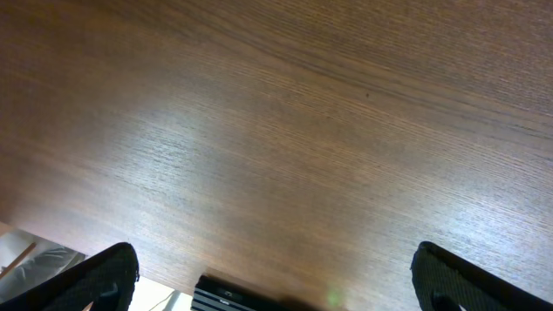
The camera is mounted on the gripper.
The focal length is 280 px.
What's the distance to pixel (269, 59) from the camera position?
It's 250 mm away.
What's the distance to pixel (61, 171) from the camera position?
It's 380 mm away.
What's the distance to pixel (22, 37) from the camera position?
It's 299 mm away.
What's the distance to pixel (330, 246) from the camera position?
It's 332 mm away.
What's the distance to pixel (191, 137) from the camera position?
It's 306 mm away.
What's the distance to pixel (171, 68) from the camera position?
It's 275 mm away.
